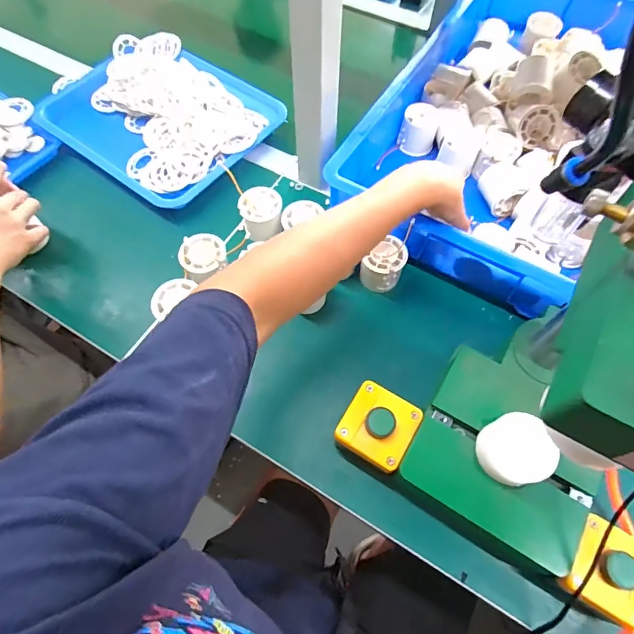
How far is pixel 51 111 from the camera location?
2.289 ft

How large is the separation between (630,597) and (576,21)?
863 mm

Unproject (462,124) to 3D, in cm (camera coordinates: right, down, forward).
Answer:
(21.7, -28.6, 63.3)

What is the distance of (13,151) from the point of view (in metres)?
0.66

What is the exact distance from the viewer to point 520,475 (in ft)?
1.22

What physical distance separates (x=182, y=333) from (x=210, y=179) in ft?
1.30

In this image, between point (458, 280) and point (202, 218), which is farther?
point (202, 218)

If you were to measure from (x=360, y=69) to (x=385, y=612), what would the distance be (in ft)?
3.85

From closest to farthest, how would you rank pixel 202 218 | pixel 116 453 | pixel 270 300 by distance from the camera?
pixel 116 453
pixel 270 300
pixel 202 218

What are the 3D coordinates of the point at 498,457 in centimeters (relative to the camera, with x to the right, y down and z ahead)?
(16.5, 12.8, 38.7)

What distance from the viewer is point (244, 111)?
69.6cm

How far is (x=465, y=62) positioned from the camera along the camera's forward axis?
697mm

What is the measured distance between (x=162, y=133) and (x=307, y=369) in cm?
43.4

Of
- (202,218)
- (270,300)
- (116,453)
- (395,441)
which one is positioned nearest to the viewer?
(116,453)

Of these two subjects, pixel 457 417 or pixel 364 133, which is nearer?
pixel 457 417

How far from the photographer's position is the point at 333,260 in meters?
0.37

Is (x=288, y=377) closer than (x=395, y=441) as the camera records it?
No

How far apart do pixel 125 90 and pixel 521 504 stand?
2.614 ft

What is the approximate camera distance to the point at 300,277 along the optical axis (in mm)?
350

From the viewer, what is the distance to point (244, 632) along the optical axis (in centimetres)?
26.0

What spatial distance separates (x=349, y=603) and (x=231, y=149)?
0.66 meters

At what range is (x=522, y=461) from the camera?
1.238 feet

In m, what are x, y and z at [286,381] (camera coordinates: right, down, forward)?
(-0.039, 0.083, 0.544)
